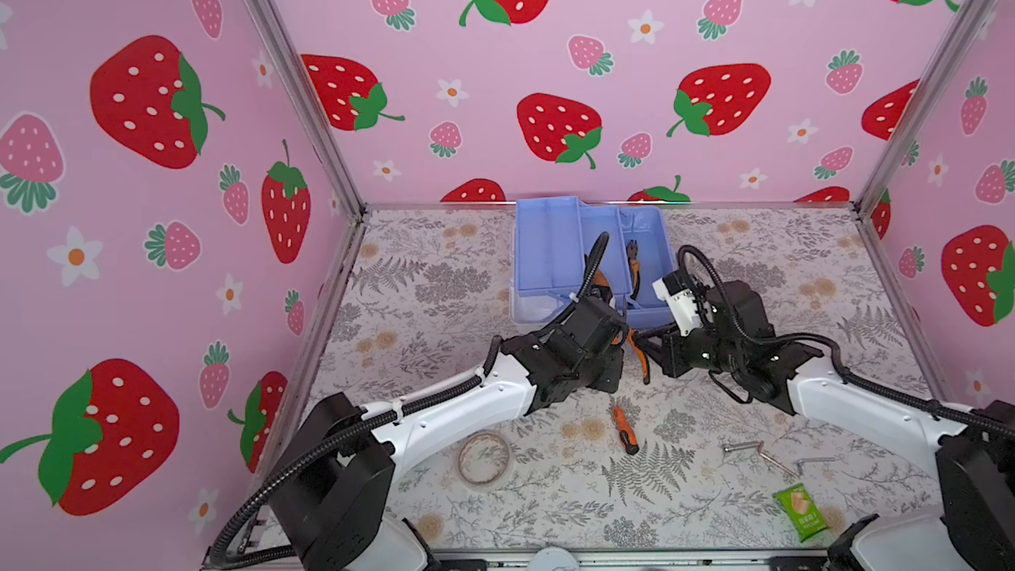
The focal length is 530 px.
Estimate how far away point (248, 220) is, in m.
0.89
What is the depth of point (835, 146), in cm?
115.9
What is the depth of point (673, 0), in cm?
92.2
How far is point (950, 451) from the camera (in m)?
0.45
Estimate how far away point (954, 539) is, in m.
0.48
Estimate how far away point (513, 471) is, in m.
0.86
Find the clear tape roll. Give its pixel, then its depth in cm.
(484, 458), 87.8 cm
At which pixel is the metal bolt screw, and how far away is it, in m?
(744, 446), 0.890 m
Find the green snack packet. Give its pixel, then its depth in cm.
(807, 520), 80.6 cm
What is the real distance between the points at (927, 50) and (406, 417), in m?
1.08
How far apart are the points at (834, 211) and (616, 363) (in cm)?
76.7
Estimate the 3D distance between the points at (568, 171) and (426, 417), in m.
0.80
